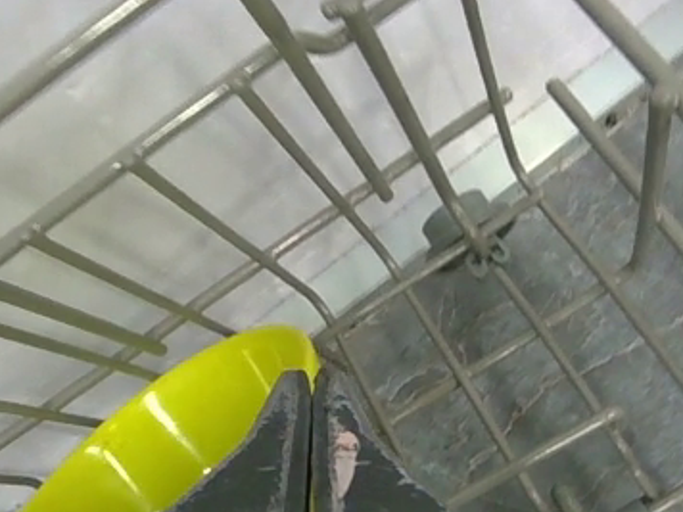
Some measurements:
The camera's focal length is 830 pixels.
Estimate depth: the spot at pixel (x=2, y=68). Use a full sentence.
The distance between the camera and the spot at pixel (x=2, y=68) comes out to 192 millimetres.
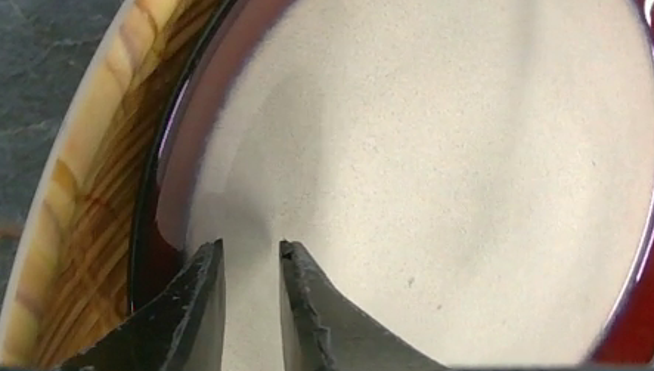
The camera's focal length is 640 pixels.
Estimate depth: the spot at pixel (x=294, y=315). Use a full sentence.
The distance between the camera and the spot at pixel (x=294, y=315) comes out to 100 millimetres.
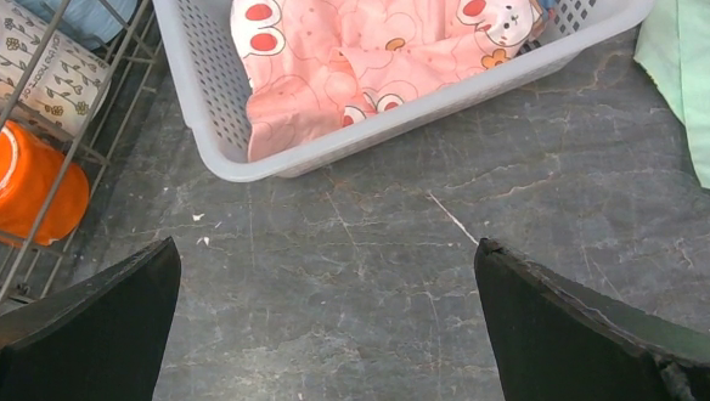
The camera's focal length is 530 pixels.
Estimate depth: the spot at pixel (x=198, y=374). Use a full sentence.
The distance between the camera and the spot at pixel (x=198, y=374) comes out to 431 millimetres.
